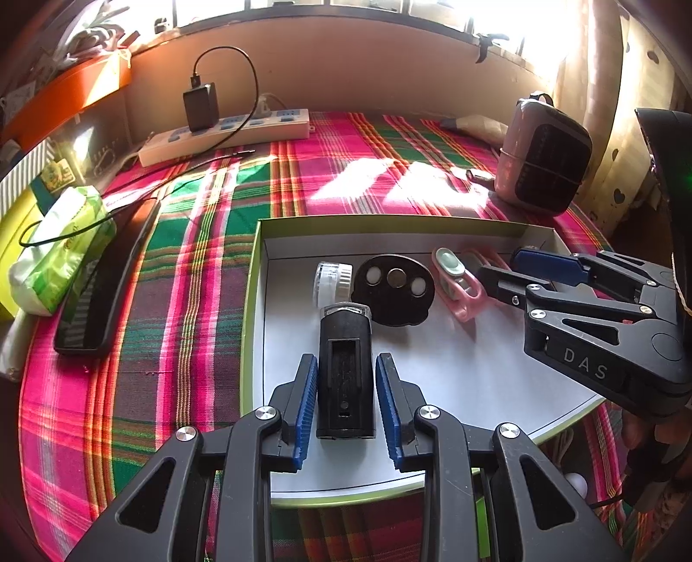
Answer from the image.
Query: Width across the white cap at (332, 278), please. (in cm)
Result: 1.9 cm
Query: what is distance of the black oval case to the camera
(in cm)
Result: 14.5 cm
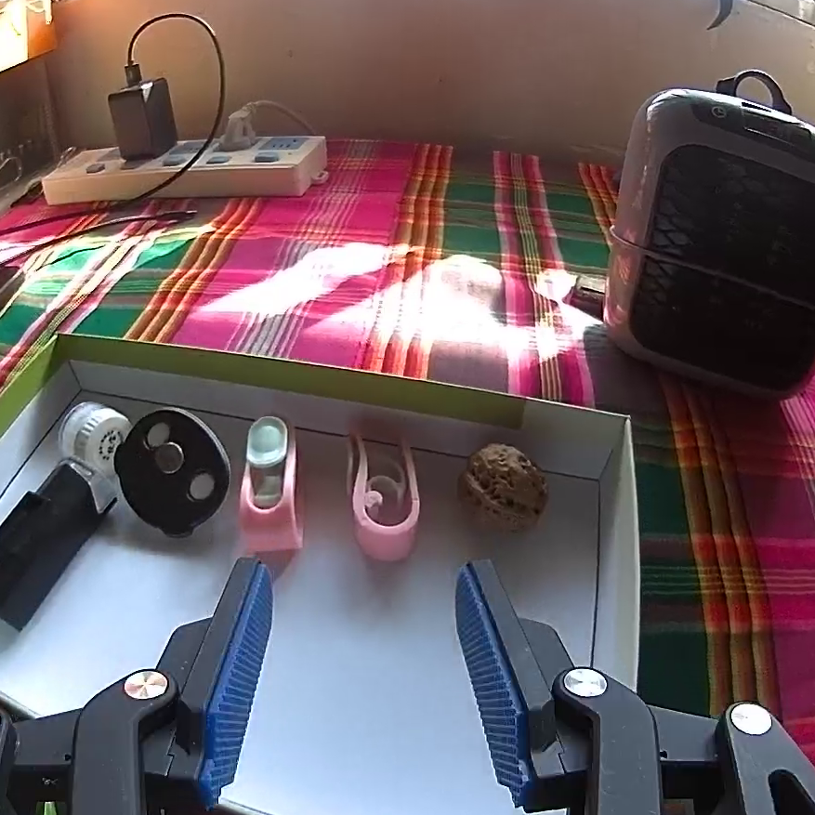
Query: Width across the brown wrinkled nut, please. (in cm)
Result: 3.0 cm
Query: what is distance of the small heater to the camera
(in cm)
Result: 18.2 cm
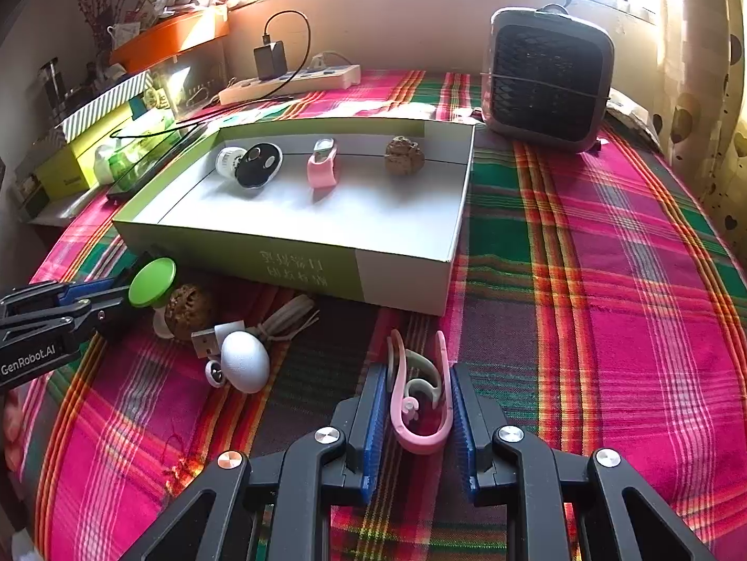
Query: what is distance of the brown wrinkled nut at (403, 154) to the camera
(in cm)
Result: 20.4 cm
